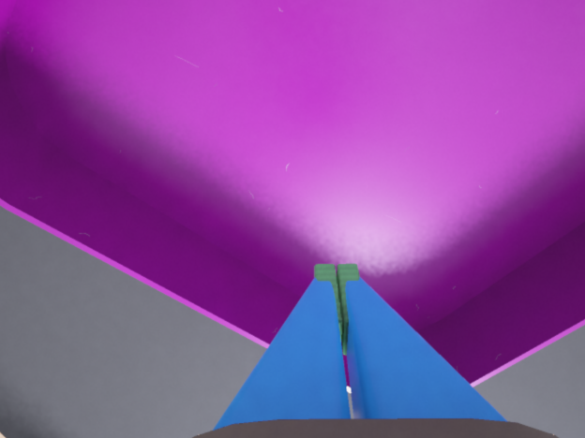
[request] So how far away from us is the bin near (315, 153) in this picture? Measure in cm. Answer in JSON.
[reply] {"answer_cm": 19.2}
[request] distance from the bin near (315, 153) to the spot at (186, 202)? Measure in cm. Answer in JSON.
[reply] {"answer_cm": 7.7}
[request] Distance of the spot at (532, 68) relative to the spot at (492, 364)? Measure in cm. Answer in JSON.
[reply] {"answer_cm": 15.0}
